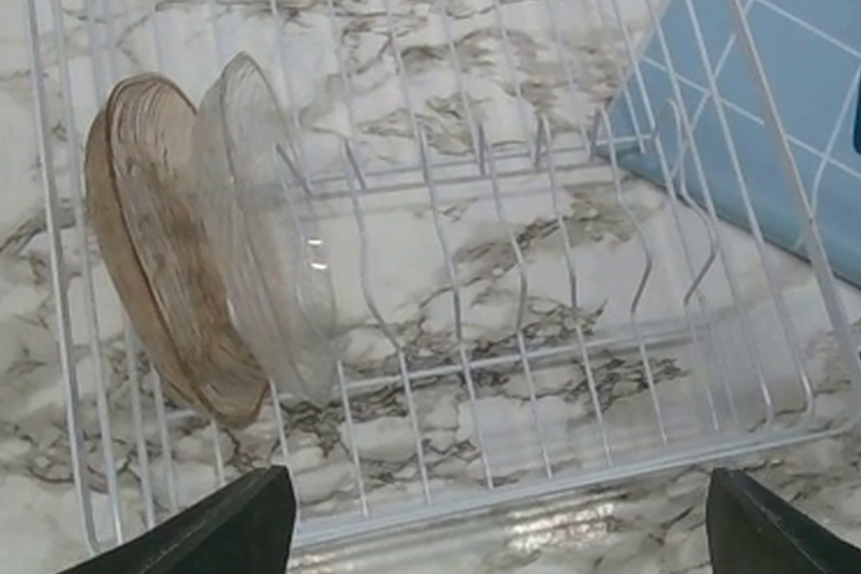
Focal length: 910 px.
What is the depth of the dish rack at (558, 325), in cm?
49.8
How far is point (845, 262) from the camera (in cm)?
51.8
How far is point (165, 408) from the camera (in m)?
0.43
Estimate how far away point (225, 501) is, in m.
0.12
